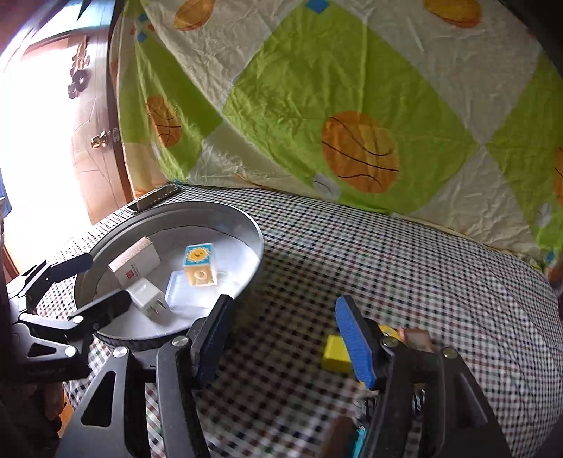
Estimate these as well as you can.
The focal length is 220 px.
<question>Distance of the surface at 442,153 from the lens? Reply in plain English.</question>
<answer>It's about 28.9 cm away.</answer>
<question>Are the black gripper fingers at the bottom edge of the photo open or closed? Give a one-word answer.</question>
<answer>Open</answer>
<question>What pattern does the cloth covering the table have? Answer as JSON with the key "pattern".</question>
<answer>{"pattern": "checked"}</answer>
<question>Between the surface at 331,148 and the surface at 350,407, what's closest to the camera? Reply in plain English.</question>
<answer>The surface at 350,407 is closer to the camera.</answer>
<question>Compare the depth of the yellow block at pixel 334,354 and the surface at 447,157; which is closer to the camera? Reply in plain English.</question>
<answer>The closer one is the yellow block at pixel 334,354.</answer>
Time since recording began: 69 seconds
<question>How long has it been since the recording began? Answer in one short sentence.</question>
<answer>It has been 69 seconds since the recording began.</answer>
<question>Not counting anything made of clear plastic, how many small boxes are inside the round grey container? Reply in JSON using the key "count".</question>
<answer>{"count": 3}</answer>
